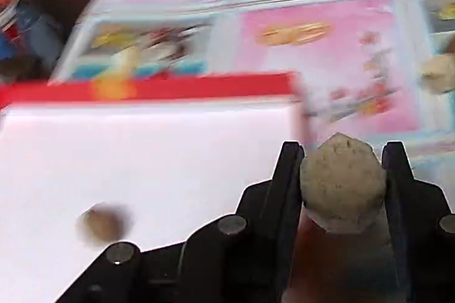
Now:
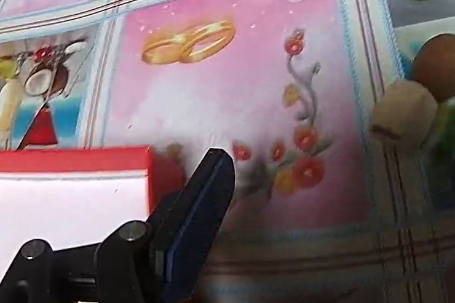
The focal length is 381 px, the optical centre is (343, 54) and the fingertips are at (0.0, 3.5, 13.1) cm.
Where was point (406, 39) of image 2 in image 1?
[439, 39]
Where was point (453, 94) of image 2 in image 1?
out of view
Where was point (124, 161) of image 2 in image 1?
[280, 87]
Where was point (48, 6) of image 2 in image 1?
[161, 1]
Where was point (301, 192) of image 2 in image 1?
[379, 114]
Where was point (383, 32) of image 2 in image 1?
[425, 35]
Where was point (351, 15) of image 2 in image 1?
[405, 25]
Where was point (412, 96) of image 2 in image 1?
[446, 61]
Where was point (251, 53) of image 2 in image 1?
[340, 41]
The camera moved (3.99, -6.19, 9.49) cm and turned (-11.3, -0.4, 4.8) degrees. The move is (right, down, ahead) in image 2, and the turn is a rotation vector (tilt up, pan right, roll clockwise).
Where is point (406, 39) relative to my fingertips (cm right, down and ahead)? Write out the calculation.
In image 1: (439, 39)
Lens distortion: small
Corrected for the turn = (439, 39) rotated by (11.3, 0.4, -4.8) degrees = (440, -46)
Disparity in y = -46 - 39 = -85 px
Pixels from centre = -46 - 54 = -100 px
Depth = (focal length * move down - pixels from centre * move ahead) / disparity = (381 * (-6.19) - (-100) * 9.49) / (-85) = (-2358.39 - (-949)) / (-85) = -1409.39 / (-85) = 16.6 cm
Right of the camera = (x - centre x) * depth / focal length = (406 - 343) * 16.6 / 381 = 2.7 cm
Down from the camera = (y - centre y) * depth / focal length = (39 - 54) * 16.6 / 381 = -0.7 cm
From the fingertips = (right, down, depth) - fingertips = (2.7, -0.7, 16.6) - (0.0, 3.5, 13.1) = (2.7, -4.2, 3.5) cm
Between the fingers? no
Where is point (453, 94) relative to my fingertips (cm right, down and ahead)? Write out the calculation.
In image 1: out of view, so can't triangulate
Depth: about 13.8 cm
Right of the camera = (x - centre x) * depth / focal length = (453 - 343) * 13.8 / 381 = 4.0 cm
Down from the camera = (y - centre y) * depth / focal length = (94 - 54) * 13.8 / 381 = 1.4 cm
From the fingertips = (right, down, depth) - fingertips = (4.0, 1.4, 13.8) - (0.0, 3.5, 13.1) = (4.0, -2.1, 0.7) cm
Between the fingers? maybe
